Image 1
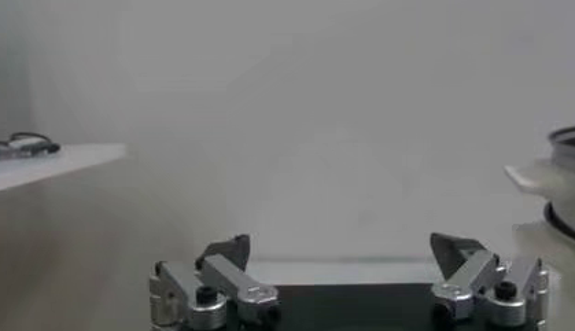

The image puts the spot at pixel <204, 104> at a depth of 735 millimeters.
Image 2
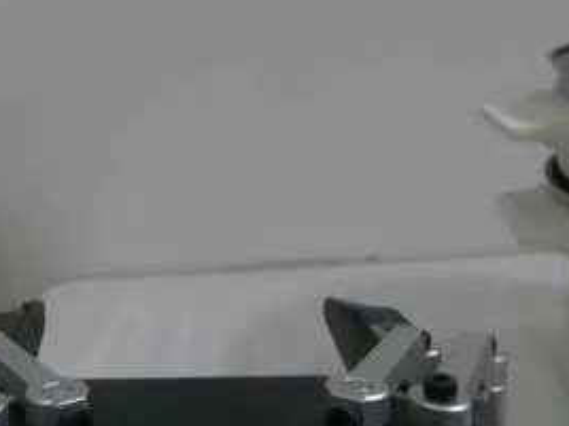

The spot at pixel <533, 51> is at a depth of 693 millimeters.
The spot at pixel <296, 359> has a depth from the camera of 564 millimeters.
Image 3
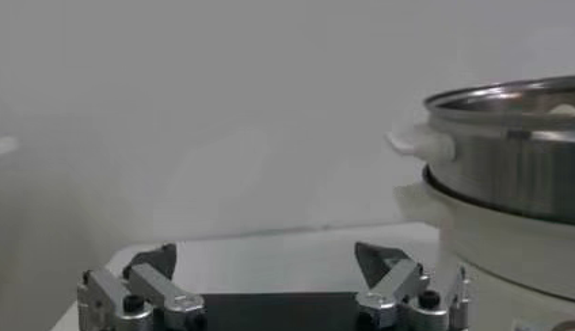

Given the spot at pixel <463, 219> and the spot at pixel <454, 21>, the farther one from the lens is the spot at pixel <454, 21>.
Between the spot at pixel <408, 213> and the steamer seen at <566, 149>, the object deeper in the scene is the spot at pixel <408, 213>.
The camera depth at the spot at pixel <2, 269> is 749 millimeters.
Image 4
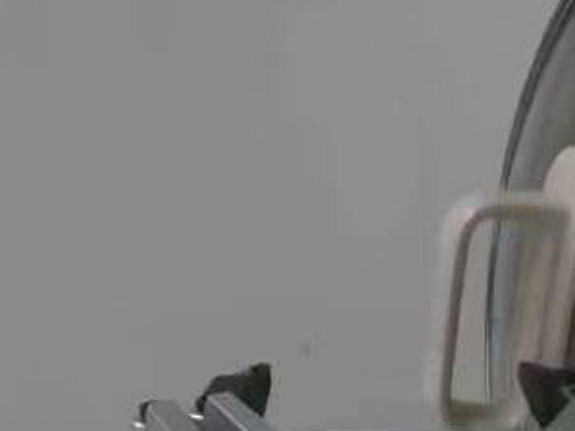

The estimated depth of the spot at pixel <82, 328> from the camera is 530 millimeters.
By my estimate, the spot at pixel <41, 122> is 523 millimeters from the camera.
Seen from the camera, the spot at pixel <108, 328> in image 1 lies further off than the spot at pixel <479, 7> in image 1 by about 231 millimeters.
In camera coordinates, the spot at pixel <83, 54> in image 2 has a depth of 690 millimeters.
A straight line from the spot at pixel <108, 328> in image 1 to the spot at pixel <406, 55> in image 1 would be 698 millimeters long.
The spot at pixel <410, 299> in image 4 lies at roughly 515 millimeters from the camera.
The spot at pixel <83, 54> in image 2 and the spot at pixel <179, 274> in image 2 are 255 millimeters apart.
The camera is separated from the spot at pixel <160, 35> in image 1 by 733 millimeters.
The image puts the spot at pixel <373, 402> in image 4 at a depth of 521 millimeters.
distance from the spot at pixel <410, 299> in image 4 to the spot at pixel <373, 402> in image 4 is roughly 93 millimeters
